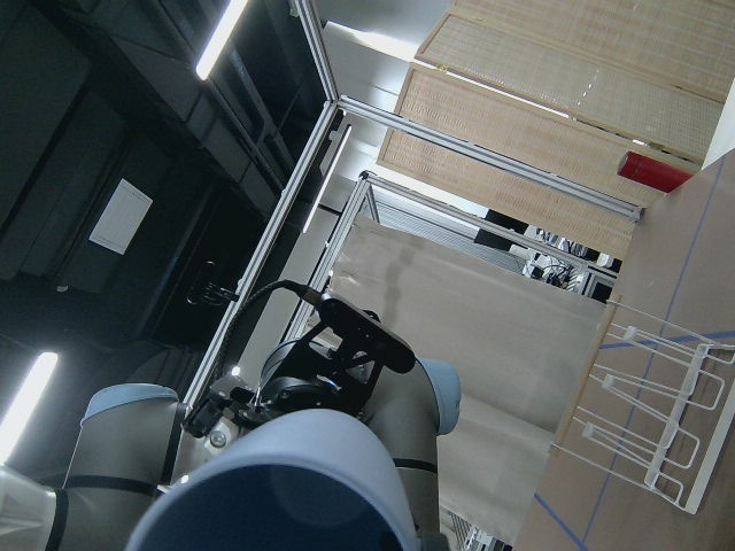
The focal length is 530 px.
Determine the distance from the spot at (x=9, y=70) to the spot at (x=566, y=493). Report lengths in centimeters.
313 cm

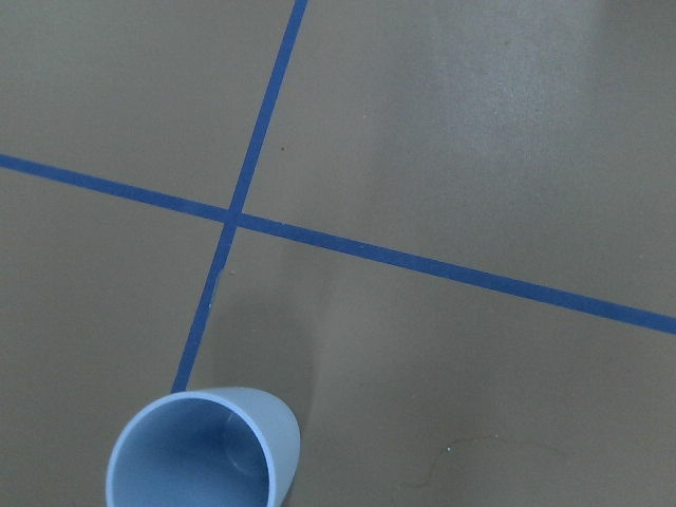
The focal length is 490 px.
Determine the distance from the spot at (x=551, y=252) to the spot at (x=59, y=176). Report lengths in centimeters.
36 cm

